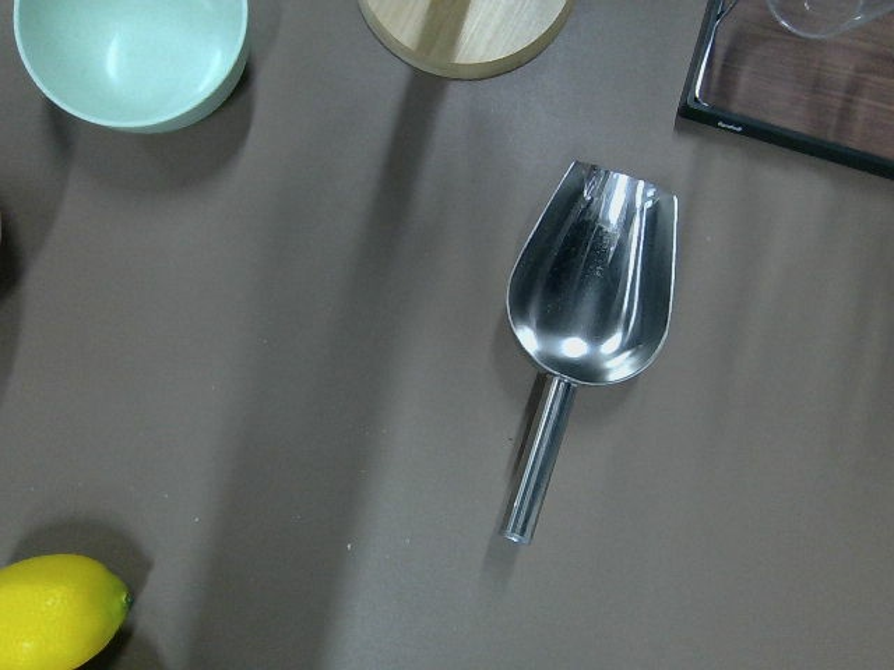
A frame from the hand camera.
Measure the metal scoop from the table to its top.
0.053 m.

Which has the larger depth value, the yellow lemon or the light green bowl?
The light green bowl.

